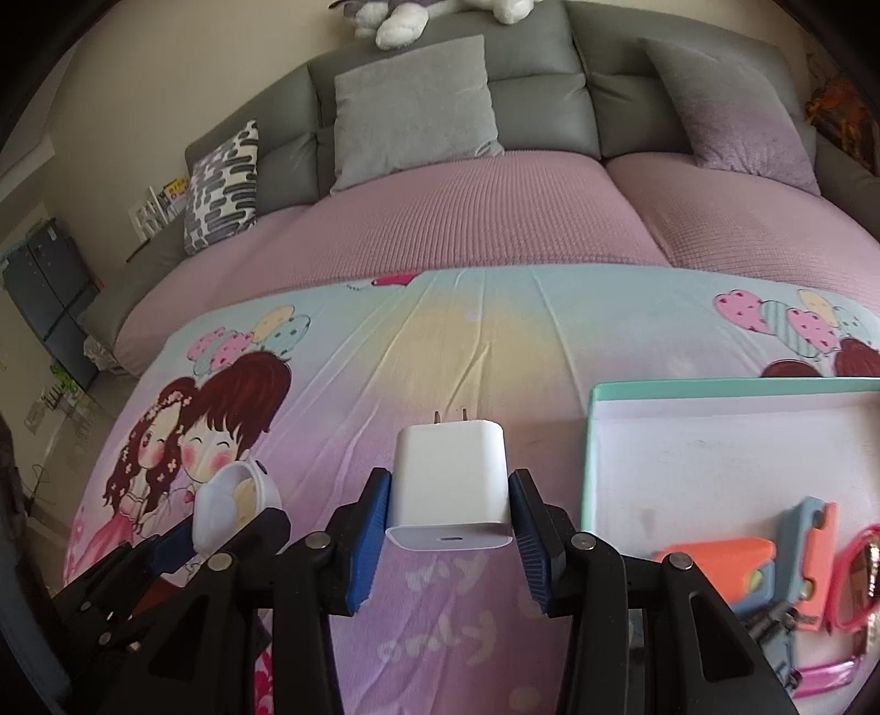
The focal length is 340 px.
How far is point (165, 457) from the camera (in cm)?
25.5
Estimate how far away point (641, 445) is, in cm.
16.0
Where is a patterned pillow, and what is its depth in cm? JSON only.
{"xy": [221, 204], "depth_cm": 75.2}
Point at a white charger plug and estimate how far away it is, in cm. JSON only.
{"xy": [450, 502], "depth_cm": 10.5}
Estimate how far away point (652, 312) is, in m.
0.22
